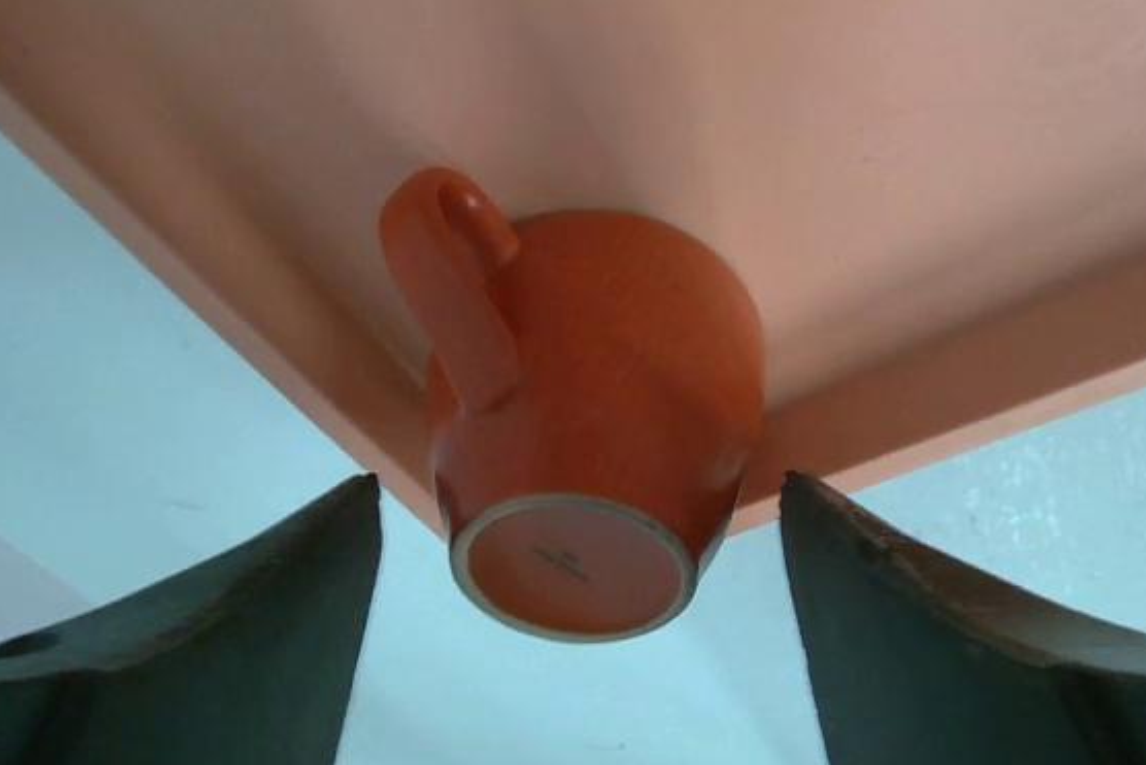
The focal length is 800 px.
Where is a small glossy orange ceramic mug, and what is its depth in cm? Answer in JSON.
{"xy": [594, 390], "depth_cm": 12.2}
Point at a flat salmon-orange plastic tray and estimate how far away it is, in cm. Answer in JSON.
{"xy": [914, 100], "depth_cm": 12.7}
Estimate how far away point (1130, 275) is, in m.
0.138
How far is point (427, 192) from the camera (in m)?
0.133
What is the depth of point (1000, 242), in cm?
14.0
